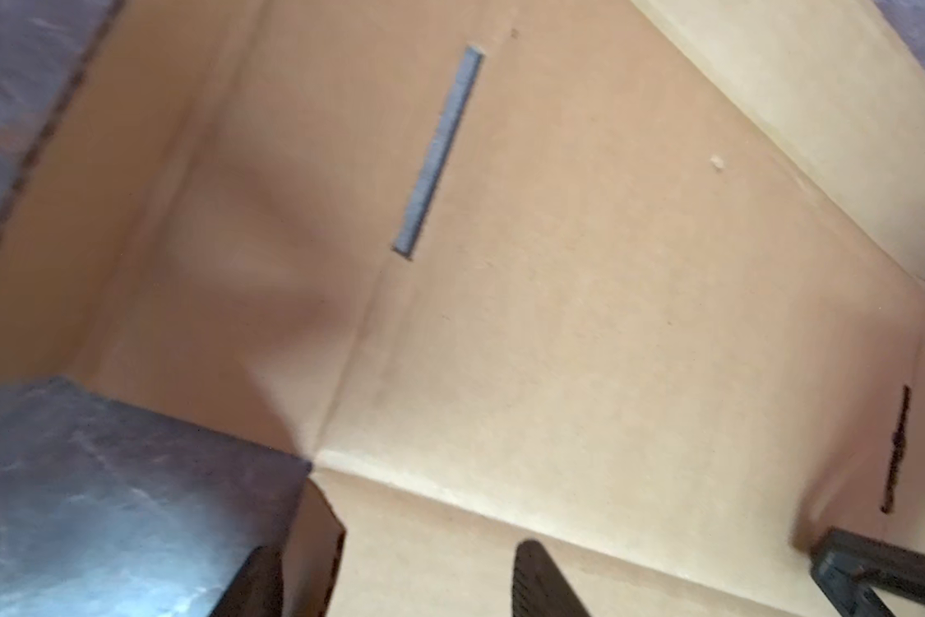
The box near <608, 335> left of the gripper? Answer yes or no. No.
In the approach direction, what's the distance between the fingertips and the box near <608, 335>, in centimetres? Approx. 8.3 cm.
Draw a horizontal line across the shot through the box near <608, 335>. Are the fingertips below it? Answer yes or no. Yes.
